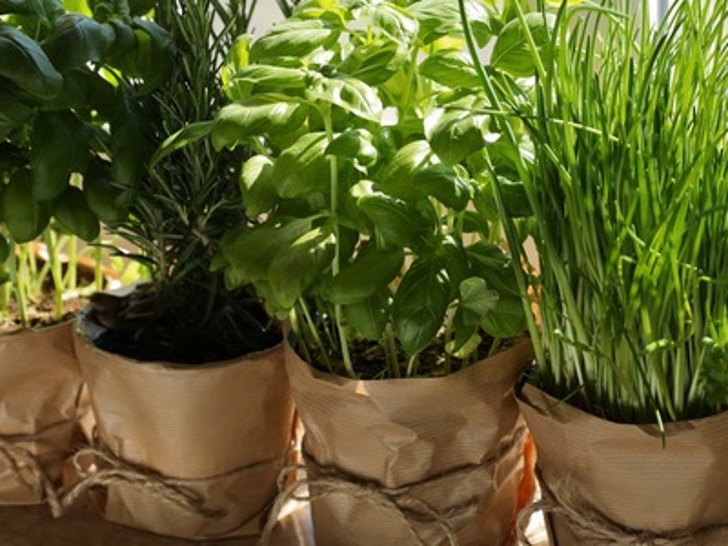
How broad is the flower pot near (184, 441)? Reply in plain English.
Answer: A gripper closing on the flower pot near (184, 441) needs an opening of about 113 millimeters.
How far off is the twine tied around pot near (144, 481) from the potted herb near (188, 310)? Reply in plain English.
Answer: The direct distance between the potted herb near (188, 310) and the twine tied around pot near (144, 481) works out to 97 millimeters.
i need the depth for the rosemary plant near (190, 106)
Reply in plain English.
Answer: The image puts the rosemary plant near (190, 106) at a depth of 1198 millimeters.
